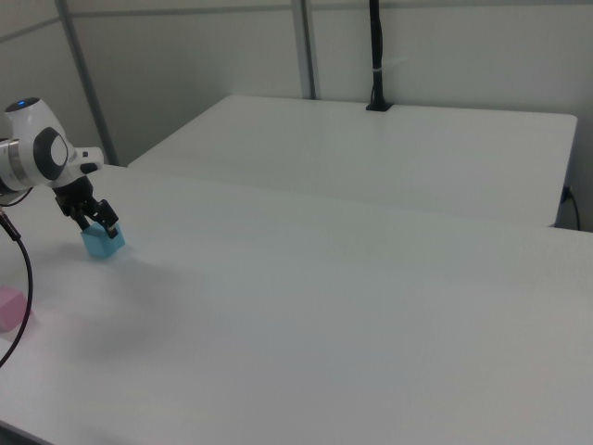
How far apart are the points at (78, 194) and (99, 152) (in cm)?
10.0
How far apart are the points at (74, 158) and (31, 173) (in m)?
0.142
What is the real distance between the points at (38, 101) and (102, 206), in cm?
25.2
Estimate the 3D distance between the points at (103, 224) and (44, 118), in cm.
27.2
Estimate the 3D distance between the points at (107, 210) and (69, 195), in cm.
8.4
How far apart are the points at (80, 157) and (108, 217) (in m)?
0.156
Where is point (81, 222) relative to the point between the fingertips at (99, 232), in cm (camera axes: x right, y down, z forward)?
-4.4, -2.2, 0.2
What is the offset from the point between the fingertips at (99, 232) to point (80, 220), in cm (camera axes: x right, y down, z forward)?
-4.5, -2.8, -0.1
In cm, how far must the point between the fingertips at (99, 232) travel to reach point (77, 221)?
5.6
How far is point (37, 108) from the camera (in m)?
1.074
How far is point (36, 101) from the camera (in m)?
1.084
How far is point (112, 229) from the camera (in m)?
1.273
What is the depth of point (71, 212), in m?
1.274
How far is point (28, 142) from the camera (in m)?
1.032
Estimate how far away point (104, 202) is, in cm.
122.3
